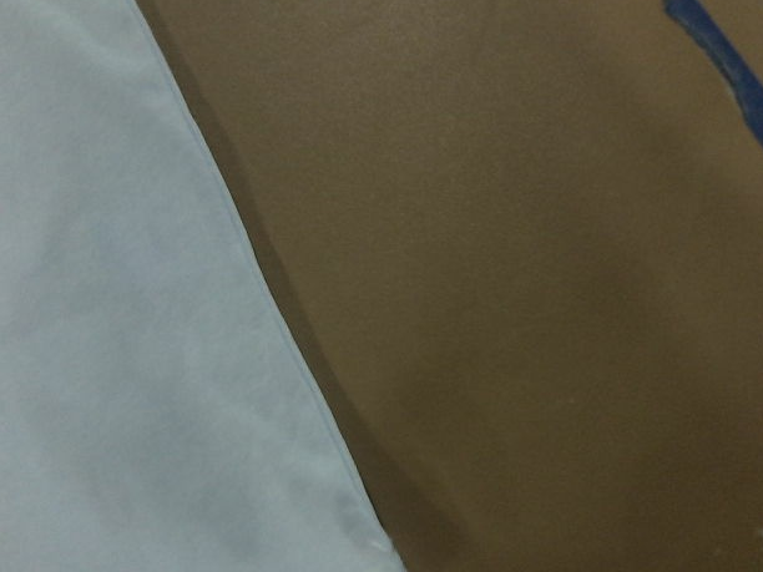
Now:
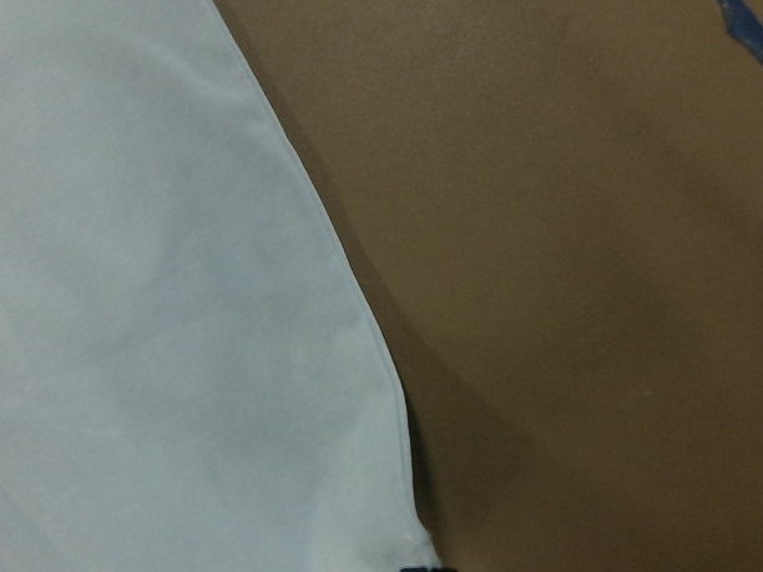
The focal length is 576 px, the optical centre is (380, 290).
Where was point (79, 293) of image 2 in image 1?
out of view
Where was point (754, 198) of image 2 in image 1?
[689, 190]
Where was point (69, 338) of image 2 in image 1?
out of view
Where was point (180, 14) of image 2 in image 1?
out of view
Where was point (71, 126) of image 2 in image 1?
out of view
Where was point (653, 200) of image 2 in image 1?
[582, 189]
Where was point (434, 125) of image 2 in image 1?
[350, 102]
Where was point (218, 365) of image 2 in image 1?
[105, 365]
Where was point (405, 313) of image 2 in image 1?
[313, 309]
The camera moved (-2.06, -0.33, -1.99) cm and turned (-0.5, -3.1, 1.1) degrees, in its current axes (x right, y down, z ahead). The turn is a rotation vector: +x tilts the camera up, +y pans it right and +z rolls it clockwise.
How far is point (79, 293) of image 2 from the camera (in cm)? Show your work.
Same point in image 1: out of view, so can't triangulate
Depth ~ 23.9 cm
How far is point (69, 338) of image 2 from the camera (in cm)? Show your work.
Same point in image 1: out of view, so can't triangulate
Depth ~ 23.8 cm
